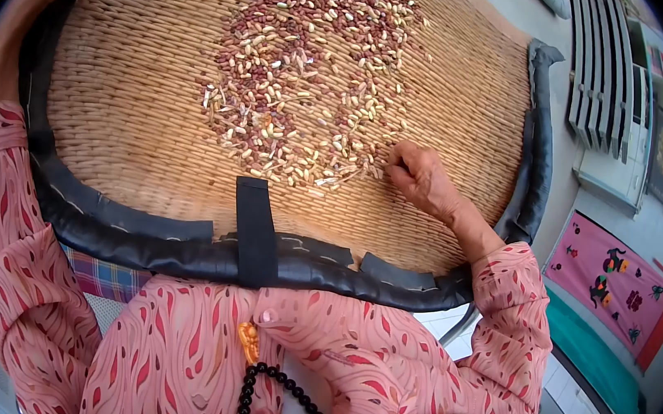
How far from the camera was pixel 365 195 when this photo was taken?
36.9 cm

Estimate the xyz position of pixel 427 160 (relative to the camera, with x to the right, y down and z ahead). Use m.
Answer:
(0.113, -0.056, 0.281)

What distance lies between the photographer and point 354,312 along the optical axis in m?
0.188

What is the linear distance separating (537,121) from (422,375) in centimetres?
42.2

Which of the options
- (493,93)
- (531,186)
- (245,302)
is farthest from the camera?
(493,93)

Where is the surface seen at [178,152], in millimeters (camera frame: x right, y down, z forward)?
(-179, -66, 252)

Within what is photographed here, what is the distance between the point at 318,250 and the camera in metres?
0.244

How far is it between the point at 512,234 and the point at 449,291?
14.1 centimetres

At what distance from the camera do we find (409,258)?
0.361m

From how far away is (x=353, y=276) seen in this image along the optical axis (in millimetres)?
233

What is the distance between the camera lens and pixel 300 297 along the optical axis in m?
0.185

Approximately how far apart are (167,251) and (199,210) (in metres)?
0.095

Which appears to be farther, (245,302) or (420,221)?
(420,221)

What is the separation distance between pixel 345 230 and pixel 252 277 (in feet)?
0.637

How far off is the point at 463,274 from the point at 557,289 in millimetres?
2401

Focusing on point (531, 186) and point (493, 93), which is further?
point (493, 93)

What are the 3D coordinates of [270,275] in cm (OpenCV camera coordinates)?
(-4.9, 5.4, 19.2)

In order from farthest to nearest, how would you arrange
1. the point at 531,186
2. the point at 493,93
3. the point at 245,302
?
the point at 493,93 > the point at 531,186 > the point at 245,302

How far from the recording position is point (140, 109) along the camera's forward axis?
205 millimetres

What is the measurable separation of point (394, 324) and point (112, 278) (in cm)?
55.7

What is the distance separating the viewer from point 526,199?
31.0cm

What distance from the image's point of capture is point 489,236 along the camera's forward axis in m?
0.262
